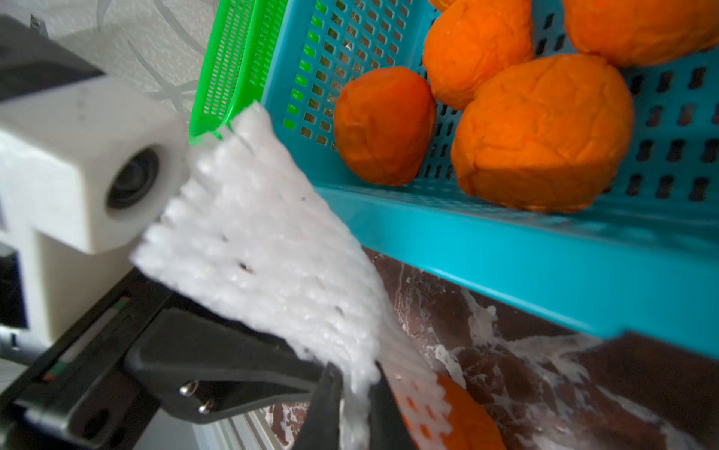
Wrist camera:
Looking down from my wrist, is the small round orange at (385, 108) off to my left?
No.

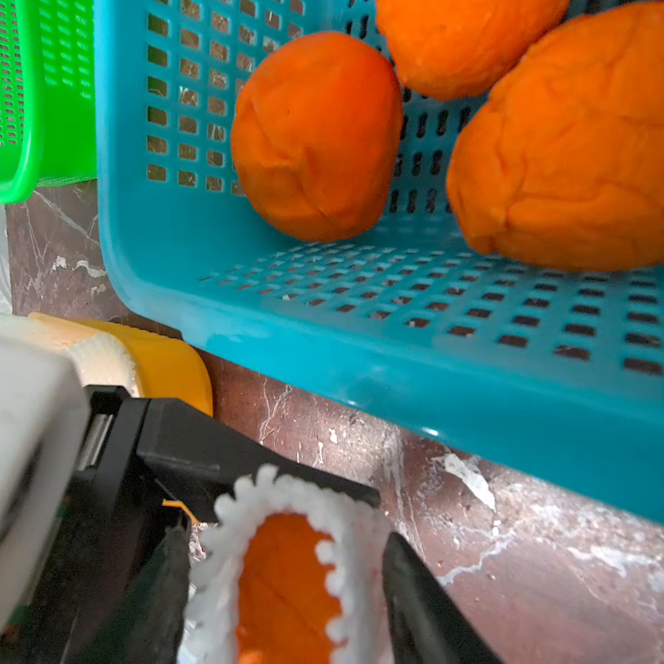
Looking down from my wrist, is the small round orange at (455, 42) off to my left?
No.

